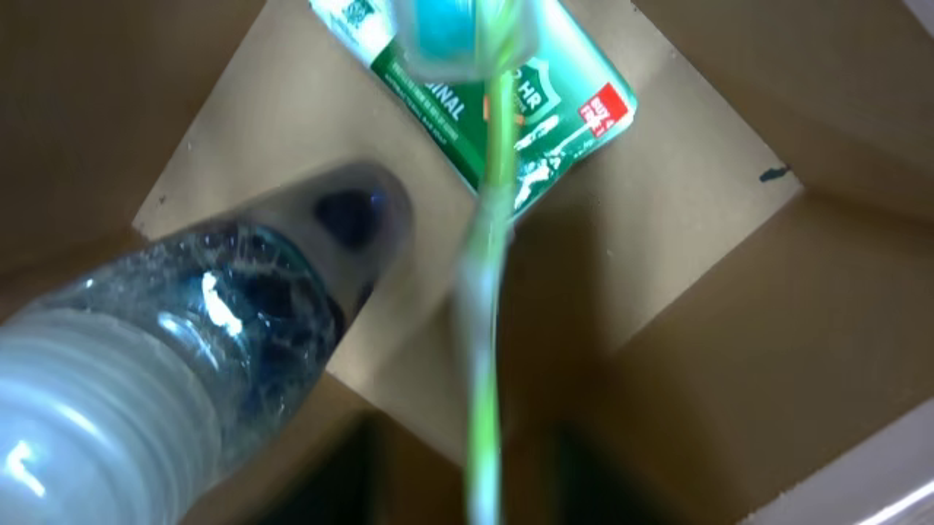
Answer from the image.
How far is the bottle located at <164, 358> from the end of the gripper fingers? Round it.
6 centimetres from the fingertips.
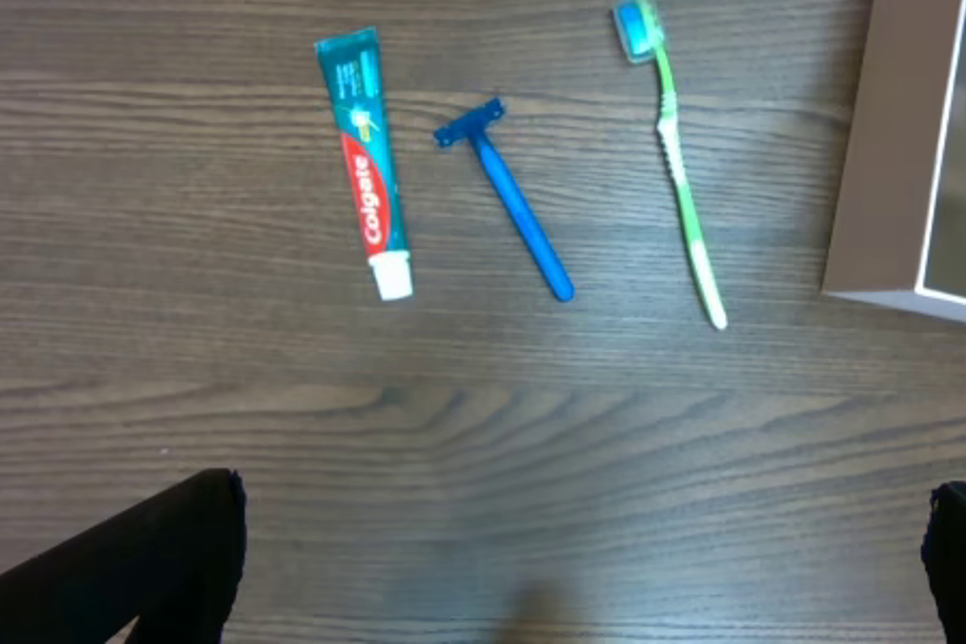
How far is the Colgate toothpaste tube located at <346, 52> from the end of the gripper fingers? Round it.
34 centimetres from the fingertips.
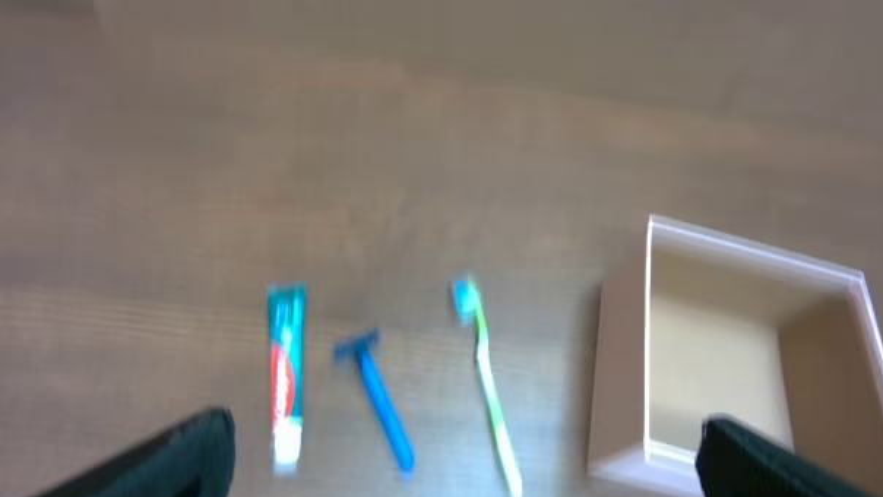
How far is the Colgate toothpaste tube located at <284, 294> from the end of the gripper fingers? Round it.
36 centimetres from the fingertips.
